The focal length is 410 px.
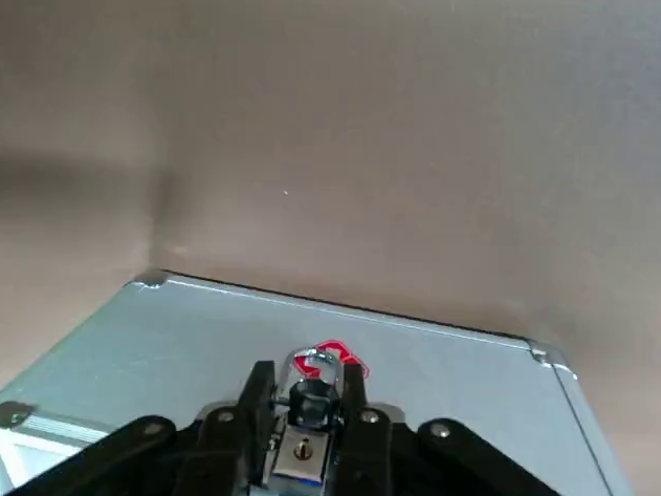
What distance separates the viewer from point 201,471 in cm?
7.9

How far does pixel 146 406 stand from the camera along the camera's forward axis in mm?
161

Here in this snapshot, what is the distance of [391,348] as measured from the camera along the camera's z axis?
212 millimetres

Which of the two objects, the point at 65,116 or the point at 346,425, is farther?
the point at 65,116

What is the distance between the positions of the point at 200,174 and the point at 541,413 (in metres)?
0.208

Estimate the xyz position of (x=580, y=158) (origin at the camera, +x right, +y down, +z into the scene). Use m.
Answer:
(0.117, -0.042, 0.189)

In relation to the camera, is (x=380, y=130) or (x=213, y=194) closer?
(x=380, y=130)

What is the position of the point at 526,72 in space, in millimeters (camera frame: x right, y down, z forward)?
(86, -77, 177)

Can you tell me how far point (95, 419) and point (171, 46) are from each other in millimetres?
168

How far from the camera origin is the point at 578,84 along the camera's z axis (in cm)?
17.6

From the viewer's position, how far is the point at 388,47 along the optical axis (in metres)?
0.181

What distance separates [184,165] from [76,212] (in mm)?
81

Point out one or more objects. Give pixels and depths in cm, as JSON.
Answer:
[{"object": "small metal latch", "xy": [301, 456], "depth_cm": 12.3}, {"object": "box wall", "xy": [184, 346], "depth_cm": 19.3}]

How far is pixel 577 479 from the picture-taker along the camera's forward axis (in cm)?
15.9

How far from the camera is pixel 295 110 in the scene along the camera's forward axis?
200 millimetres

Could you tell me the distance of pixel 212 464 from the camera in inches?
3.22

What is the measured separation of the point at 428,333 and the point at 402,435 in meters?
0.124

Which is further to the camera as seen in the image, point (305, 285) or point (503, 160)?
point (305, 285)
